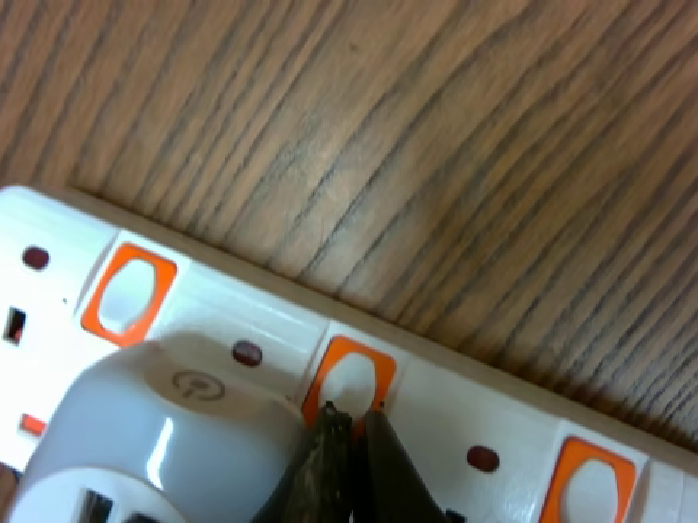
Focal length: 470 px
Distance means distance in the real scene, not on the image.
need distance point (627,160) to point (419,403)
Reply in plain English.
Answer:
About 75 millimeters.
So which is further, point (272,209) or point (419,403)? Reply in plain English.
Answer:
Point (272,209) is farther.
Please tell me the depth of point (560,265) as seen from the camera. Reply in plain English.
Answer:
About 114 millimeters from the camera.
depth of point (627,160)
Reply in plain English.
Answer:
The camera is 109 millimeters from point (627,160).
